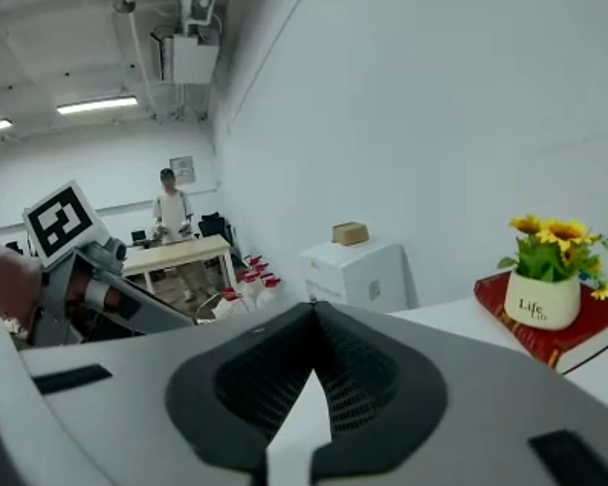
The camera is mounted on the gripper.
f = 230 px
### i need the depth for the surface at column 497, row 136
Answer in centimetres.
That's 43.7 centimetres.

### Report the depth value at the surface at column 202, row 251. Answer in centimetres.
The depth is 215.9 centimetres.

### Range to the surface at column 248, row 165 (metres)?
Roughly 2.499 metres.

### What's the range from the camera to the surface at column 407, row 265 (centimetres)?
I'd estimate 87.2 centimetres.

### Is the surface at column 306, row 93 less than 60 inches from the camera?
yes

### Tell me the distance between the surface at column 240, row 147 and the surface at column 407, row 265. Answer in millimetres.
It comes to 2505 millimetres.

